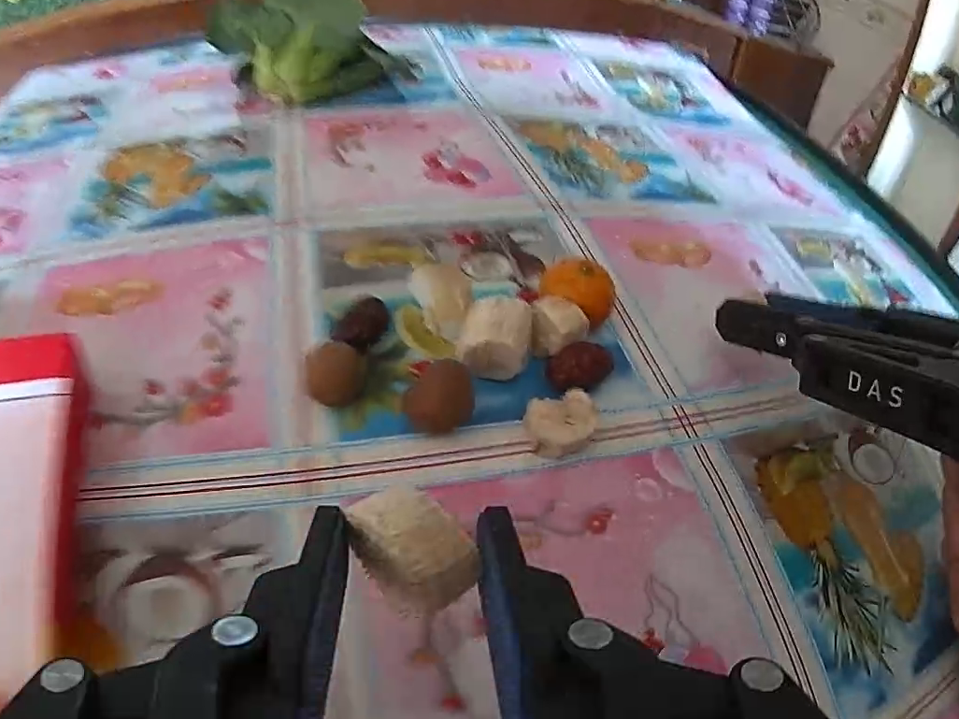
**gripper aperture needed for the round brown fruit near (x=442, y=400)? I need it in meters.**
0.026

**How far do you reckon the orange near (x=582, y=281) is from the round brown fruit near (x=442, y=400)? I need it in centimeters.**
8.1

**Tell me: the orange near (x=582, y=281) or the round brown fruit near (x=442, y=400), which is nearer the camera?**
round brown fruit

